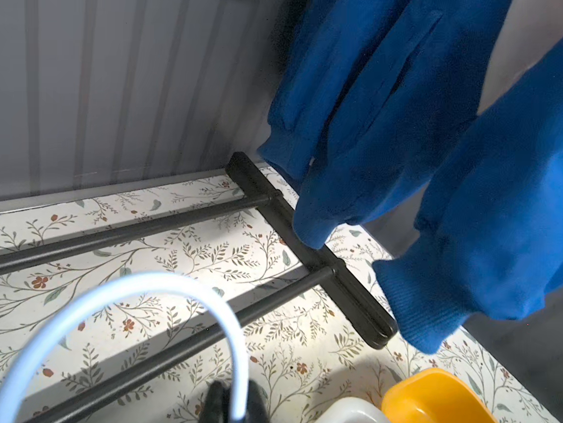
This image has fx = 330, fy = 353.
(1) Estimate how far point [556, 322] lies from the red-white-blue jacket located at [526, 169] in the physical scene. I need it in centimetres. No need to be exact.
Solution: About 58 centimetres.
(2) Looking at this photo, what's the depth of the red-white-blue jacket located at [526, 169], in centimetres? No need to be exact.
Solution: It's 16 centimetres away.
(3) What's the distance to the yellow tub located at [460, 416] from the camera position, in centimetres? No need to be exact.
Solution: The depth is 44 centimetres.
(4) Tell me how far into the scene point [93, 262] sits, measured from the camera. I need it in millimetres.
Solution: I'd say 376 millimetres.
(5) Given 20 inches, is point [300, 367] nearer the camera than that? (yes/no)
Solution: Yes
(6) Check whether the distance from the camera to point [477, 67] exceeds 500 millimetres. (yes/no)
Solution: No
